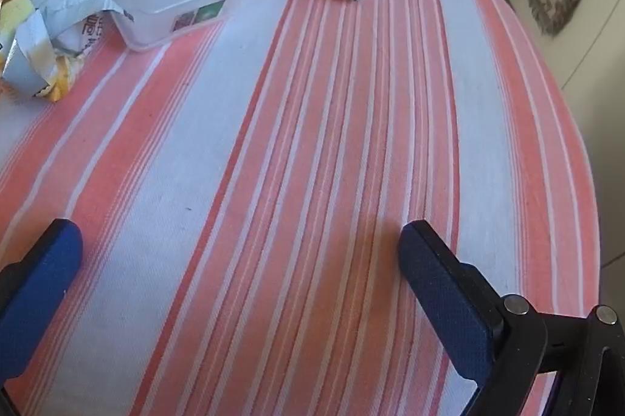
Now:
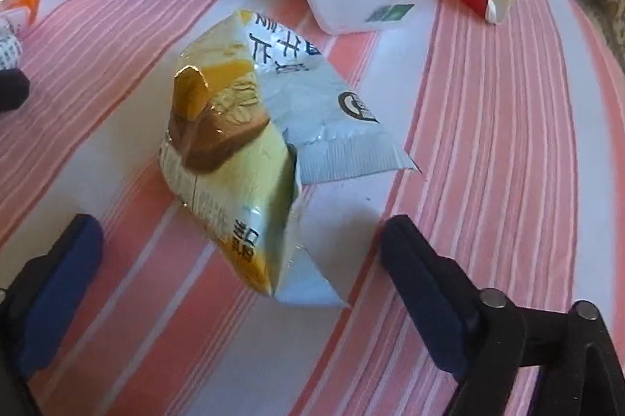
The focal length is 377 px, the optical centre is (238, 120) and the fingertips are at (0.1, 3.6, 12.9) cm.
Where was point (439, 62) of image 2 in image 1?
[284, 49]
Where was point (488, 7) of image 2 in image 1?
out of view
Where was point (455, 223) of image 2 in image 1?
[296, 226]
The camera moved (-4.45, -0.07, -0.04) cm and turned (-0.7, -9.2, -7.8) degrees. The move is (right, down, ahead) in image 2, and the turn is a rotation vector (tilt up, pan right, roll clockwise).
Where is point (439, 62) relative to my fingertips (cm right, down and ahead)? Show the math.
Same point in image 1: (284, 49)
Lens distortion: too large to triangulate
Depth by eye ≈ 15.7 cm
Right of the camera ≈ 9.4 cm
Down from the camera ≈ -2.7 cm
Offset = (right, down, depth) - fingertips = (9.4, -2.7, 15.7) - (0.1, 3.6, 12.9) = (9.3, -6.3, 2.8) cm
If I closed now, would that point be between the fingertips? no
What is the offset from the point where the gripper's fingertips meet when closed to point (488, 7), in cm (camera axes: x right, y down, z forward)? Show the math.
Same point in image 1: out of view, so can't triangulate
Depth by eye ≈ 16.4 cm
Right of the camera ≈ 13.5 cm
Down from the camera ≈ -6.1 cm
Offset = (right, down, depth) - fingertips = (13.5, -6.1, 16.4) - (0.1, 3.6, 12.9) = (13.4, -9.7, 3.5) cm
If I closed now, would that point be between the fingertips? no
